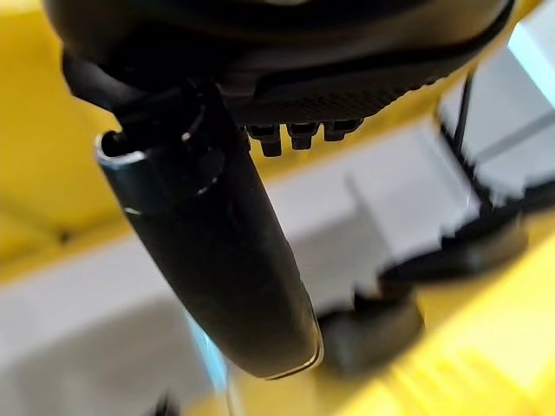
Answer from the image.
The point at (460, 374) vs the point at (328, 44), which is nearer the lens? point at (328, 44)
Which is the closer of the two, the point at (108, 38) or the point at (370, 114)? point at (108, 38)
Please report the distance between the lens and the point at (251, 248). [cm] Number only. 6.9
What's the z-distance of the point at (326, 120) from the camera, in cm? Number only. 7.5
Is the point at (285, 241) less than 20 centimeters away from where the picture was taken? Yes or no? yes
